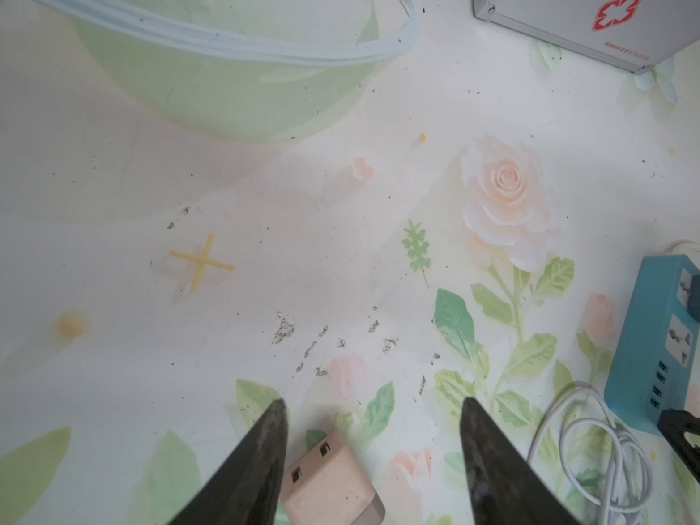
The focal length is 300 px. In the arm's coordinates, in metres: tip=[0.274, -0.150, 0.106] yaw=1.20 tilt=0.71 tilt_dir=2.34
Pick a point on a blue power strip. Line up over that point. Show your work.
Blue power strip: pixel (650, 371)
Where the gripper would land: (322, 360)
Gap right in the picture ~ 0.276 m
Gap up in the picture ~ -0.023 m
Picture right, in the arm's axes = (cos(yaw), sin(yaw)) = (cos(1.20), sin(1.20)) = (0.362, 0.932)
Picture up, in the arm's axes = (-sin(yaw), cos(yaw)) = (-0.932, 0.362)
Move = gap right * picture right + gap up * picture up = 0.276 * (0.362, 0.932) + (-0.023) * (-0.932, 0.362) = (0.121, 0.249) m
Goal = tip + move = (0.274, -0.150) + (0.121, 0.249) = (0.395, 0.099) m
Distance to move = sqrt(0.121**2 + 0.249**2) = 0.277 m
Lined up to begin with (within 0.02 m)? 0.277 >= 0.02, so no
